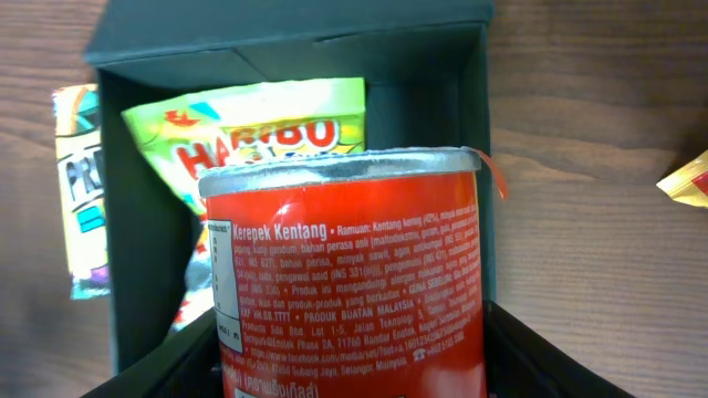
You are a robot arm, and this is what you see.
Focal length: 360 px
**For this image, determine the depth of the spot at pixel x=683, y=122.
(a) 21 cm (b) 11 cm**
(a) 21 cm

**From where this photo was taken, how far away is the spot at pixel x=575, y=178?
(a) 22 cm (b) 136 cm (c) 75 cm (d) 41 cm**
(a) 22 cm

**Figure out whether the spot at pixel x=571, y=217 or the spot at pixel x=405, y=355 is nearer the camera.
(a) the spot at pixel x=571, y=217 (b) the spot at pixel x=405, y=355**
(b) the spot at pixel x=405, y=355

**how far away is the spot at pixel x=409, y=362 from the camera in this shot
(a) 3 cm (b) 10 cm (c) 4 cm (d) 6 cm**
(d) 6 cm

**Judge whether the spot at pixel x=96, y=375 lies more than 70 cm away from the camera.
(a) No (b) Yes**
(a) No

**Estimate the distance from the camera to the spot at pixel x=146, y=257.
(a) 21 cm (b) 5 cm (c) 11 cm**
(a) 21 cm

